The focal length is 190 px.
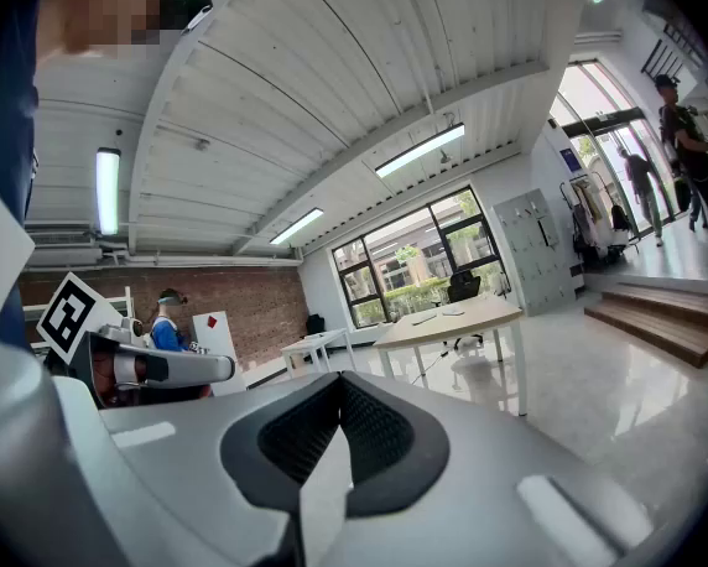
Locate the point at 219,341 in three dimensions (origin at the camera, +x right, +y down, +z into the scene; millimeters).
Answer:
(-1969, 862, 2301)

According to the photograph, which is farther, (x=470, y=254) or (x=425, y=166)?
(x=470, y=254)

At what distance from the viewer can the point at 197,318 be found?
2.103 m

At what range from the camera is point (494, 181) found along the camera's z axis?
264.6cm

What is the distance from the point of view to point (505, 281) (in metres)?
2.779

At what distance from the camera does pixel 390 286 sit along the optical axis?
414.2 cm

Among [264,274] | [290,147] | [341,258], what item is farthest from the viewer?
[341,258]

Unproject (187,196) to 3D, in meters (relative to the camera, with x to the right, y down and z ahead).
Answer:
(-2.000, -1.056, 1.633)

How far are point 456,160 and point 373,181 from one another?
1.544m

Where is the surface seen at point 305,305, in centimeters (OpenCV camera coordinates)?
(-129.3, 57.7, 479.6)

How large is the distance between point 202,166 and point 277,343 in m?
3.457

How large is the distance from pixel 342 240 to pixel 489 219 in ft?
10.184

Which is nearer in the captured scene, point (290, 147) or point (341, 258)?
point (290, 147)

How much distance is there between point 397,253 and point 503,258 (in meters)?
2.086

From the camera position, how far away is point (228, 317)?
117.71 inches

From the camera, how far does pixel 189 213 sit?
1.924 meters

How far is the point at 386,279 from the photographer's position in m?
4.171

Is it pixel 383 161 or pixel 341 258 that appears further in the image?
pixel 341 258

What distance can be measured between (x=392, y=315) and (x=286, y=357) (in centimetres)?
245.2

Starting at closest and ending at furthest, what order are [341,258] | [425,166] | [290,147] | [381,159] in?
[290,147] → [381,159] → [425,166] → [341,258]

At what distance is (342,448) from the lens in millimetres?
1156

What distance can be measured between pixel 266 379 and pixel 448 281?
4131 millimetres

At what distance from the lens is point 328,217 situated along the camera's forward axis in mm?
3564
